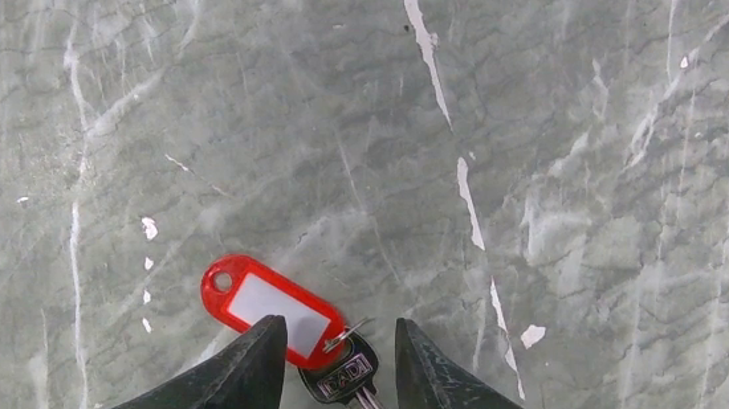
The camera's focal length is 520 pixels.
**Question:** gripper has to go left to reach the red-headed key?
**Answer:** Yes.

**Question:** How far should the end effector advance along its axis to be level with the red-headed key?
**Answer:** 1.8 centimetres.

